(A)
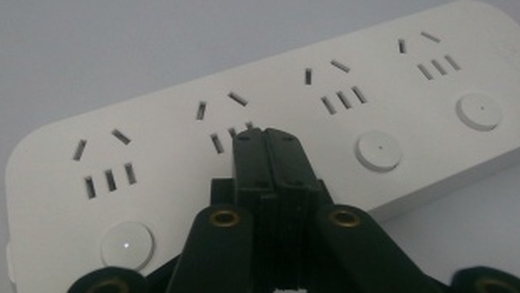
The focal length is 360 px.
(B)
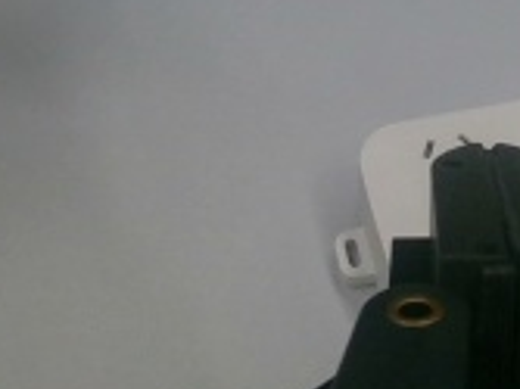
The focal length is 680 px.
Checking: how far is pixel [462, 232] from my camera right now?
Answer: It's about 0.077 metres away.
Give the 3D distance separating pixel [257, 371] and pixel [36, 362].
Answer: Estimated: 0.068 metres.
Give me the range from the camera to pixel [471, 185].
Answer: Looks like 0.088 metres.
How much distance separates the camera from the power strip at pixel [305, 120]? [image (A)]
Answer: The depth is 0.127 metres.
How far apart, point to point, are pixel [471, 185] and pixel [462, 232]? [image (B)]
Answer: About 0.013 metres, straight-line.
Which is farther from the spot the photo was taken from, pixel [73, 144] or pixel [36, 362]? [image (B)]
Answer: Pixel [73, 144] sits farther back.
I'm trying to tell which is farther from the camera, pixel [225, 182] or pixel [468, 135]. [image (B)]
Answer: It's pixel [225, 182].
